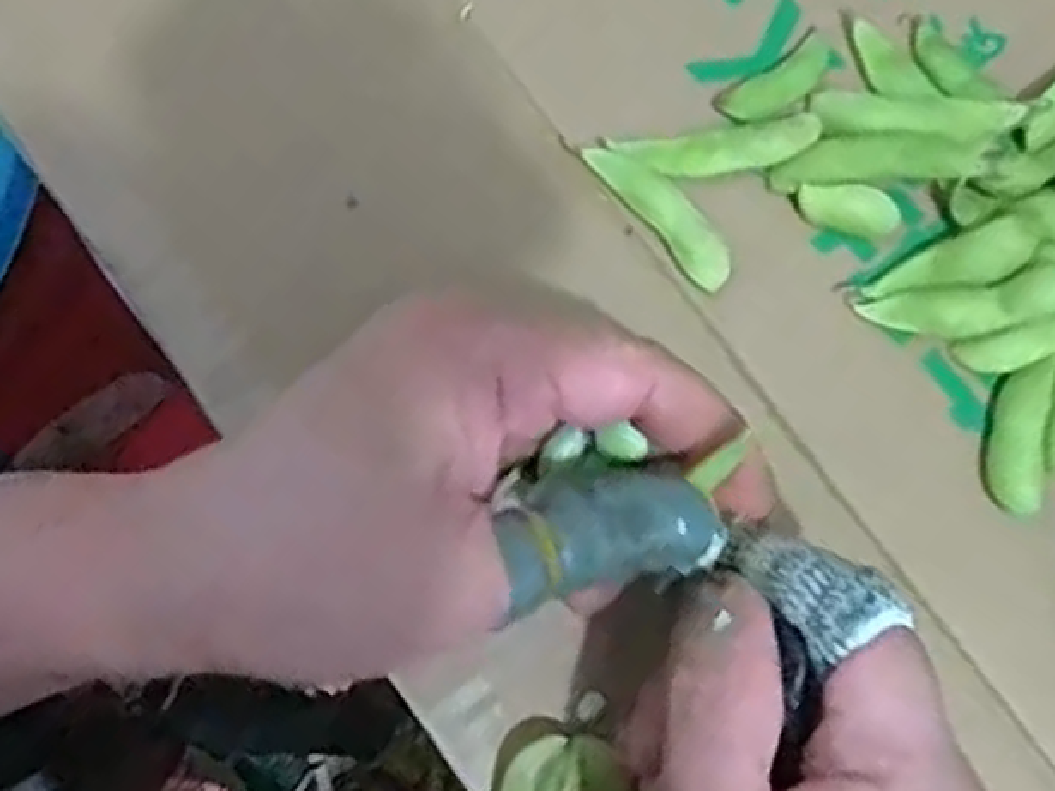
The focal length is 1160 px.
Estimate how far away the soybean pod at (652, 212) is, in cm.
30.0
